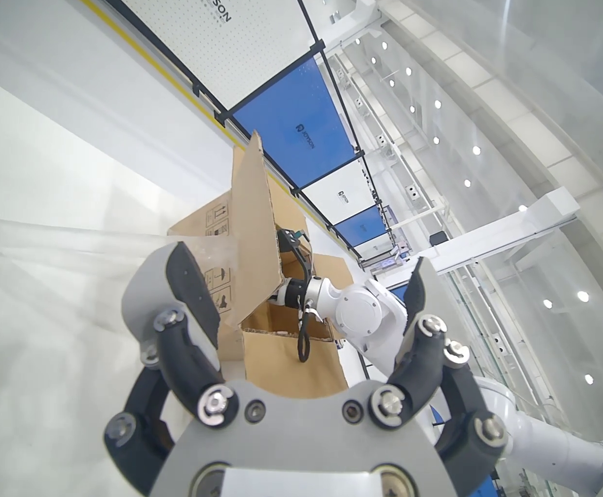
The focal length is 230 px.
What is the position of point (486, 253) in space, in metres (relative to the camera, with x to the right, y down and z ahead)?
(3.783, 0.097, 4.576)

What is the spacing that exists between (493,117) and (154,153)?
21.622 feet

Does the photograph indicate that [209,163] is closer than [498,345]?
Yes

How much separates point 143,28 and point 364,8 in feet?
20.776

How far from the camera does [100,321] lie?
0.291m

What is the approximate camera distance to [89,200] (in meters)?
0.333

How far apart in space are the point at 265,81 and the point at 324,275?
7.219 feet

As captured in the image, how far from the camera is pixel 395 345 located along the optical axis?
356 mm

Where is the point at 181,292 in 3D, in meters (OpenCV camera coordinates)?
(-0.047, 0.017, 0.090)

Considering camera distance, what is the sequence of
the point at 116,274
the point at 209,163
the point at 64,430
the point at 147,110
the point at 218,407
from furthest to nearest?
the point at 209,163, the point at 147,110, the point at 116,274, the point at 64,430, the point at 218,407

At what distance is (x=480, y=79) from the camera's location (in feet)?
15.822

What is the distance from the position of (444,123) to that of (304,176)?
516.8cm

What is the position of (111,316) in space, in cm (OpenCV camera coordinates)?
(-25.7, 9.2, 30.4)

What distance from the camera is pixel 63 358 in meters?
0.243

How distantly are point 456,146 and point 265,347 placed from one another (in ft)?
24.035

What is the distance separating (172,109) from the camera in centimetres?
161.5

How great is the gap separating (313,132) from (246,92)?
0.826 m

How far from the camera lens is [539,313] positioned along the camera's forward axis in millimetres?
5165

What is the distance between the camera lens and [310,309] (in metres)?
0.397

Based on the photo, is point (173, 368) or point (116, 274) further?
point (116, 274)

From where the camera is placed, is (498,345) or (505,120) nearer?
(505,120)

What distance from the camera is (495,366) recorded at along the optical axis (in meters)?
5.587

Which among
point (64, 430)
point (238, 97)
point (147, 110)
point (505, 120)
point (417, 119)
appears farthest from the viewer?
point (417, 119)
